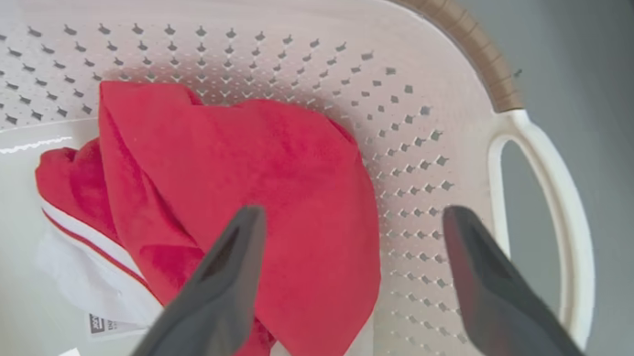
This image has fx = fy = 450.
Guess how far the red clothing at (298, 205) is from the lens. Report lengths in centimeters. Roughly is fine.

Depth: 19 cm.

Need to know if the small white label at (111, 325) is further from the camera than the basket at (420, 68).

Yes.

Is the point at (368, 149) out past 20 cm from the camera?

Yes.

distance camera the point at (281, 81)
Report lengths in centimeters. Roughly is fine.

Maybe 22 cm.

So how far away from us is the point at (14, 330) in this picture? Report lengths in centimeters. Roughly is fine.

The point at (14, 330) sits about 24 cm away.

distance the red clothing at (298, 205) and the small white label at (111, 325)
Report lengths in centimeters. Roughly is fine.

It comes to 13 cm.

